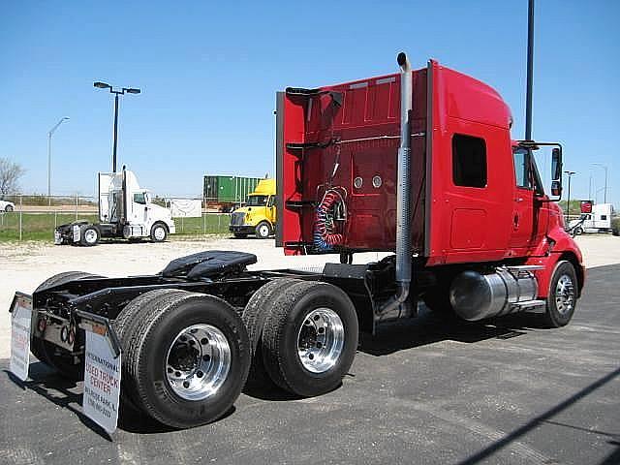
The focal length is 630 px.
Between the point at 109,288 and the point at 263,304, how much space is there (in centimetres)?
141

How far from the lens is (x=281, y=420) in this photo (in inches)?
202

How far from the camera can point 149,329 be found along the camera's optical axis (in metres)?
4.62

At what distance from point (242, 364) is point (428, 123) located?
3.33 m

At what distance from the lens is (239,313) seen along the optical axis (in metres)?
5.89

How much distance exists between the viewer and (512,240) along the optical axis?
8.52m

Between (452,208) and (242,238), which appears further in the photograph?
(242,238)

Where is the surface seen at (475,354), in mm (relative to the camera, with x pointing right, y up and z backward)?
(2004, -1475, -7688)

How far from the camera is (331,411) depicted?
5.40 metres

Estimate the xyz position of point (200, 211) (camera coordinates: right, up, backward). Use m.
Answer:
(-9.11, 1.73, -52.50)

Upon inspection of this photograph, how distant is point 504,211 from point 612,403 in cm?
304

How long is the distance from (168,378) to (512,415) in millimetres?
2856

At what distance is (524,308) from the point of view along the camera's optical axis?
8523 mm

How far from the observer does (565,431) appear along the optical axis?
193 inches

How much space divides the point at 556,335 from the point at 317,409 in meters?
4.83

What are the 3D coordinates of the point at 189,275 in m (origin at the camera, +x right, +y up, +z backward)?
(-1.20, -0.43, -6.32)

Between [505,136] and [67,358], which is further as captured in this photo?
[505,136]

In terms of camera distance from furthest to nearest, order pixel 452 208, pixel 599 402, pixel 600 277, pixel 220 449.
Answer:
pixel 600 277
pixel 452 208
pixel 599 402
pixel 220 449

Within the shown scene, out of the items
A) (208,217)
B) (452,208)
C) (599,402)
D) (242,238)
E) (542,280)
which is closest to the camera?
(599,402)

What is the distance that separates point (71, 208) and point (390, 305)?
61.9 m

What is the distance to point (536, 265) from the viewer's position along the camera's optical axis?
8.97 metres

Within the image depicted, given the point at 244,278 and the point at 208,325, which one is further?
the point at 244,278

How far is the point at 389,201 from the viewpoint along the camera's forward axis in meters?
7.39
